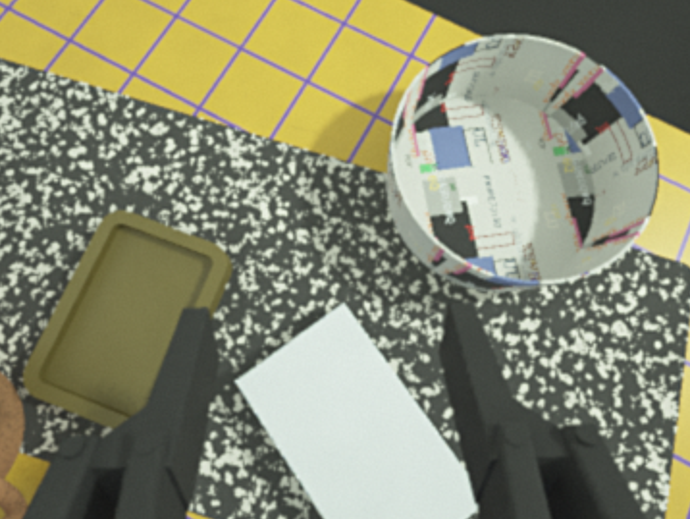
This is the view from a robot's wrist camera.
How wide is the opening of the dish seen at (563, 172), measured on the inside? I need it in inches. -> 5.6
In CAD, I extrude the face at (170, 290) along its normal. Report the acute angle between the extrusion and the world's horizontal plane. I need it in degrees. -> 90
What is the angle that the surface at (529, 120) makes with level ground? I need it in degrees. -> 0
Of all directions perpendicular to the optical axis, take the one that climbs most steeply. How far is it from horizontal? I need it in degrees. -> 12
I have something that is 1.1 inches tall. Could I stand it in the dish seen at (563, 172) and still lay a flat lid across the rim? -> yes
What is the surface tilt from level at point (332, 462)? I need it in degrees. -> 0
